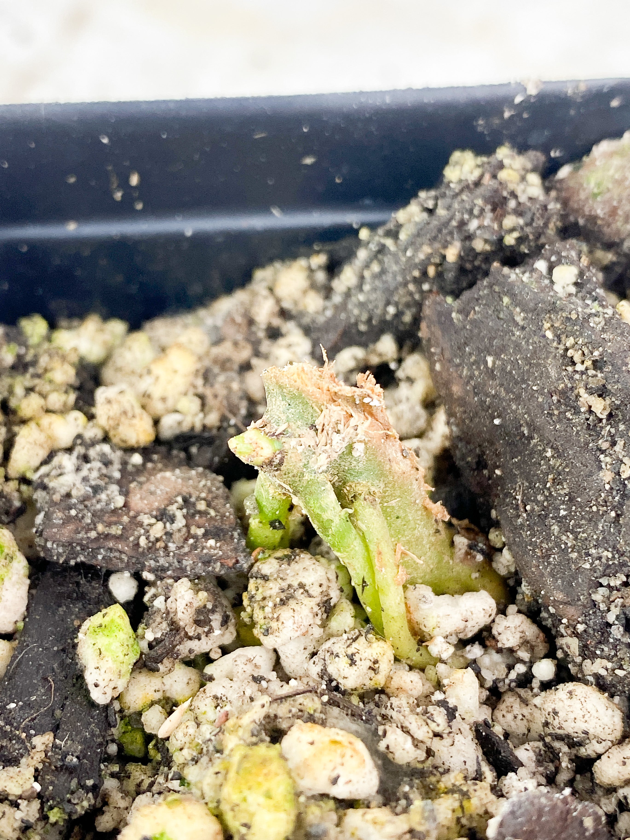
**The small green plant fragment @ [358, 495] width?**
0.5 in

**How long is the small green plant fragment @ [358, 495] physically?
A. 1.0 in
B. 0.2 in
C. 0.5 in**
A

